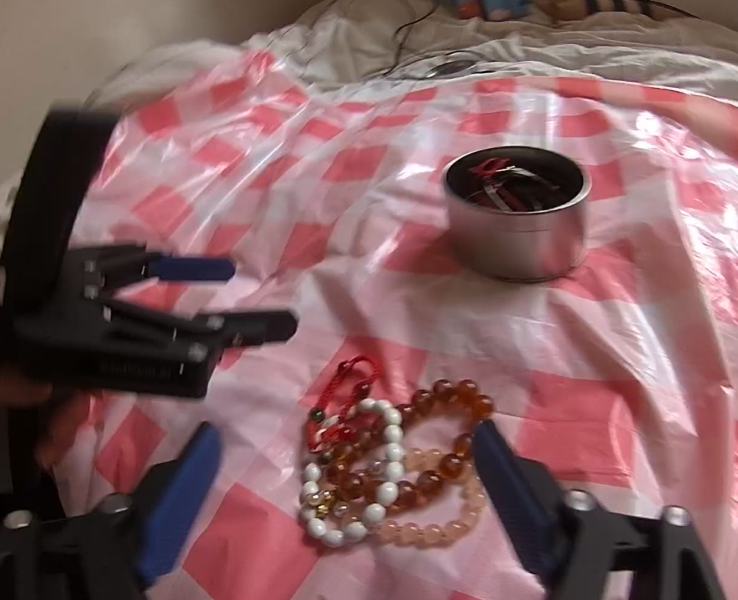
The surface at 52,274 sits ten centimetres from the camera.
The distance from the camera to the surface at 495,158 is twenty-five centimetres.
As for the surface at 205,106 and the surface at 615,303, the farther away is the surface at 205,106.
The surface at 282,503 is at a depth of fifteen centimetres.
